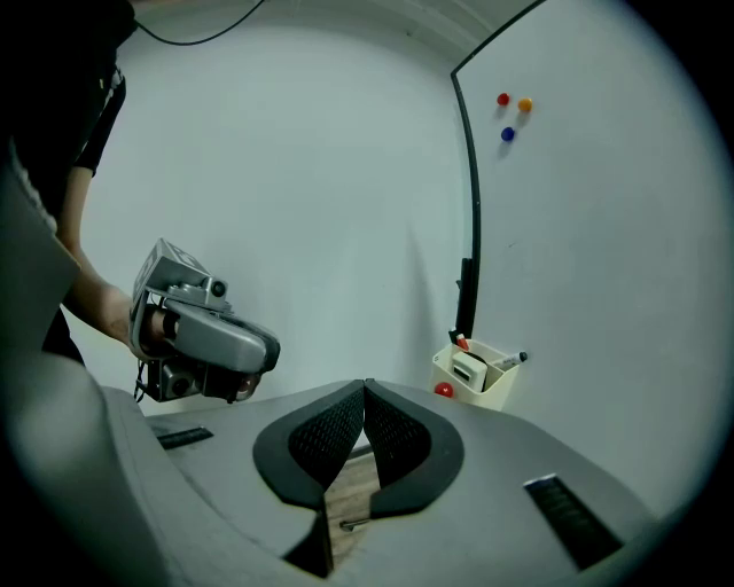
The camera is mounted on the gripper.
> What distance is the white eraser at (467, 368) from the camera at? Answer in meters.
0.216 meters
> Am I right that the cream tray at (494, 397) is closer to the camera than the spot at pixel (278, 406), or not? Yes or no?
no
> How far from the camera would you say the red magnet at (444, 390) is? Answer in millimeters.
235 millimeters
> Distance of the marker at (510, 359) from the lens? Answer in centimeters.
21.9 centimeters
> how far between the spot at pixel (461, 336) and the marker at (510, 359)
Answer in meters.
0.095 meters
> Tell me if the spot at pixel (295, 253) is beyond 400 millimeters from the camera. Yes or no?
yes
